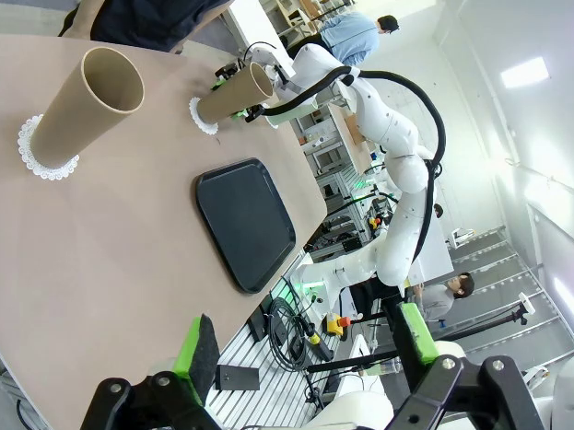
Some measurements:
(1) Check if point 108,402 is closer to camera than point 495,150.
Solution: Yes.
(2) Estimate how far point 204,184 lies from point 108,402 in the physical scene. (in inches)
Solution: 23.2 inches.
(3) What depth would a depth sensor at the camera report for point 556,333 in inches?
Solution: 102.1 inches.
(4) Determine the distance from point 175,270 to point 69,330. (in inches)
Solution: 8.3 inches.
(5) I'd like to know which is nearer the camera: point 204,184 or point 175,270.
Solution: Point 175,270.
(6) Compare the depth of point 514,158 and point 69,330. Which is farther?
Solution: Point 514,158.
(7) How far are point 556,333 and point 495,150 from each other in inches?
Solution: 105.8 inches.
